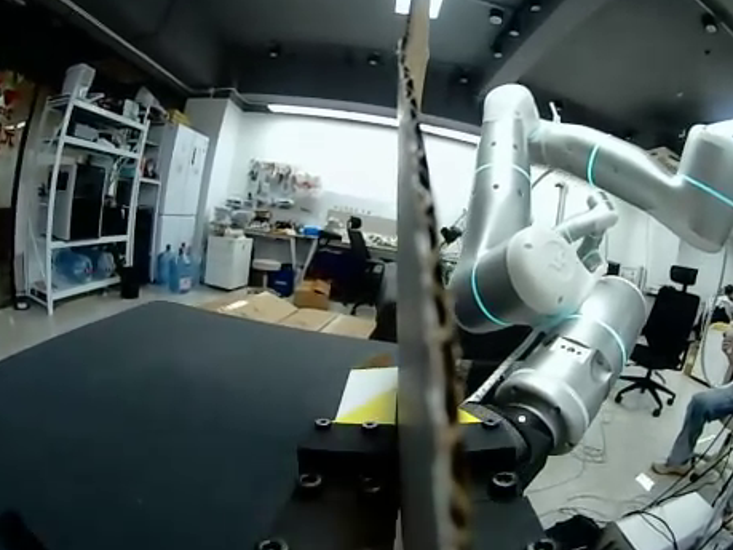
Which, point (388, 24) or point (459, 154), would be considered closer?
point (388, 24)

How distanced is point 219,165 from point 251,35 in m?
1.94

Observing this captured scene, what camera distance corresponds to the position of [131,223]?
9.671 feet

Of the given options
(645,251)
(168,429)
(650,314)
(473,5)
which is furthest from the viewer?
(645,251)

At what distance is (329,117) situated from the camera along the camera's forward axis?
4841 mm

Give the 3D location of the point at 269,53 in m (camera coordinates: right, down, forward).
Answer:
(-1.563, -3.264, 4.118)

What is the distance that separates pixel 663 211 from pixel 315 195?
4.87 meters

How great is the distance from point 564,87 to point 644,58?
143.8cm

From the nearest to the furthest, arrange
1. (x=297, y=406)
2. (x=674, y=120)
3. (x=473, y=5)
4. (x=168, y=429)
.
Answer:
(x=168, y=429), (x=297, y=406), (x=473, y=5), (x=674, y=120)

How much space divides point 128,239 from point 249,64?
125.50 inches

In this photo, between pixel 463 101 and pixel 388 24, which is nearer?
pixel 388 24

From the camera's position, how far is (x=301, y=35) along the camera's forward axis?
3579 millimetres

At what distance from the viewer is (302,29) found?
340.4 cm

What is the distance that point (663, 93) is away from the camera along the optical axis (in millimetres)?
2405

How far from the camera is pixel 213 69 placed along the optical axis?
12.931ft

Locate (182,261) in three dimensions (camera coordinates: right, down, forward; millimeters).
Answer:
(-2083, -140, 3410)

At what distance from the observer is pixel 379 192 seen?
16.025 ft

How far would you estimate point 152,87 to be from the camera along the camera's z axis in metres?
3.51

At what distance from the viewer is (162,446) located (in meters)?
0.27

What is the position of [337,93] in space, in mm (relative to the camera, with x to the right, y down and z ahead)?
(-467, -2550, 4280)

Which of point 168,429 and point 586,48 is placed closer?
point 168,429

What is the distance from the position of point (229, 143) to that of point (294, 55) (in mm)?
1653

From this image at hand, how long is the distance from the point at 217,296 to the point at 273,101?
3.03 meters
